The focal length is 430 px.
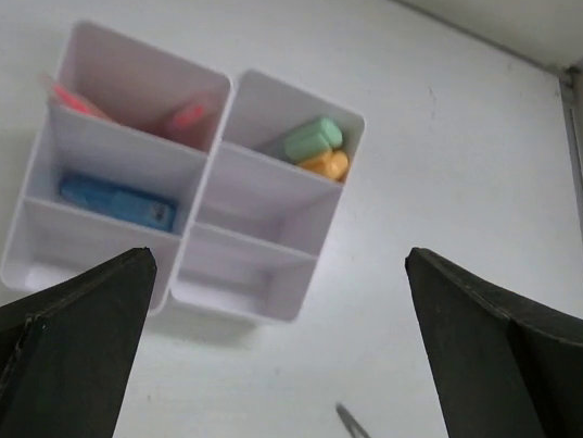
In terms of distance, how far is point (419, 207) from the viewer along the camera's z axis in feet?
1.545

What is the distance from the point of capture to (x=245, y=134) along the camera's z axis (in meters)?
0.333

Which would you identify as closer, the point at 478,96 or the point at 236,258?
the point at 236,258

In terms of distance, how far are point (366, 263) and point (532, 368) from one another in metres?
0.356

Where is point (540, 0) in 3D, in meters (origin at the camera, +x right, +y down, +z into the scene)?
(0.327, -0.287, 0.543)

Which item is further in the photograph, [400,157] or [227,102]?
[400,157]

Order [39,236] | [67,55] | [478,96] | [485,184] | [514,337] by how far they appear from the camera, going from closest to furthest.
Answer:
1. [514,337]
2. [67,55]
3. [39,236]
4. [485,184]
5. [478,96]

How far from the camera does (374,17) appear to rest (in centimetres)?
51.6

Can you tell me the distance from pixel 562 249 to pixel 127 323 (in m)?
0.589

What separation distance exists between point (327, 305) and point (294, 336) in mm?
43

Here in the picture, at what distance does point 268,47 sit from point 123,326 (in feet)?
1.256

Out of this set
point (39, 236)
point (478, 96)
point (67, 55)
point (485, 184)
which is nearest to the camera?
point (67, 55)

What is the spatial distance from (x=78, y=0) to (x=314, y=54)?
234mm

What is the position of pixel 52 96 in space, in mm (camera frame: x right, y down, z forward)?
(-132, -68, 233)

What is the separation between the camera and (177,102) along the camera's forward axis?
0.942 ft

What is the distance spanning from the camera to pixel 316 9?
0.482 meters

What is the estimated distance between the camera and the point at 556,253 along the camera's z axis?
0.545 meters

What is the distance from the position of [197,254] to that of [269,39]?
0.249 meters

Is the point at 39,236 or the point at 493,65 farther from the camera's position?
the point at 493,65

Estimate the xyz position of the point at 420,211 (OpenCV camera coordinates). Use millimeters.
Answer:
(144, -9, 470)

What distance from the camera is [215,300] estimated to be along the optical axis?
0.353 metres

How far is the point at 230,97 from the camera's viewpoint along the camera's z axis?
0.858 feet

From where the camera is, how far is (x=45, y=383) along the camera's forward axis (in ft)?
0.286
